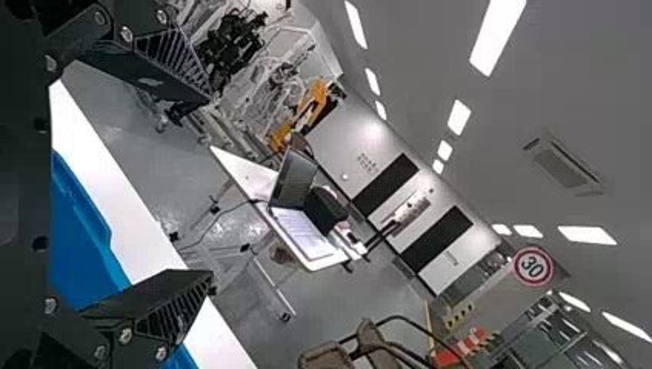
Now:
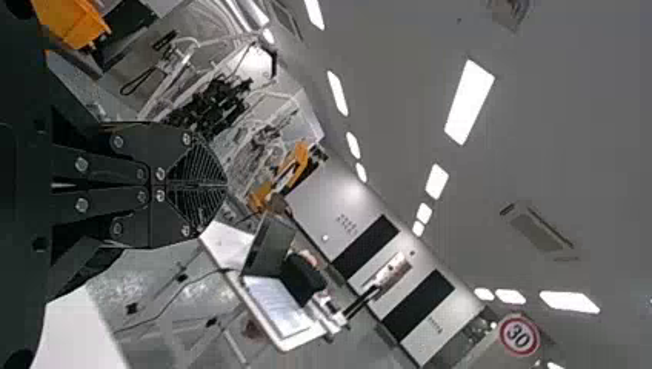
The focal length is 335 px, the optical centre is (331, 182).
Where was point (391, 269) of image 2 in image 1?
[410, 207]
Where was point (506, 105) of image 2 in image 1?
[538, 31]
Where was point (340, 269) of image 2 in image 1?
[360, 207]
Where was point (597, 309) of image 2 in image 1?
[614, 242]
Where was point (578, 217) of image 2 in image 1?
[606, 151]
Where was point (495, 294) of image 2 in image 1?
[514, 229]
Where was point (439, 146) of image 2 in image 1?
[462, 79]
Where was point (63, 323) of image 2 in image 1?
[133, 232]
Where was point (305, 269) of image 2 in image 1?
[327, 201]
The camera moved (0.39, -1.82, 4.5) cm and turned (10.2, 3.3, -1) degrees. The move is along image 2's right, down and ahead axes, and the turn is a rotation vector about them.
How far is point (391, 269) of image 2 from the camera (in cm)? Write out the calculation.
Match in image 1: (410, 207)
Lens distortion: small
Without the rotation = (410, 207) rotated by (-10.2, -3.3, 1) degrees = (391, 269)
Parallax in x = 391 − 391 = 0 px, too small to triangulate
Depth ≈ 908.8 cm
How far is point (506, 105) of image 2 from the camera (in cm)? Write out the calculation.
Match in image 1: (538, 31)
Lens distortion: small
Without the rotation = (538, 31) rotated by (-10.2, -3.3, 1) degrees = (503, 105)
Parallax in x = 503 − 506 = -3 px, too small to triangulate
Depth ≈ 277.0 cm
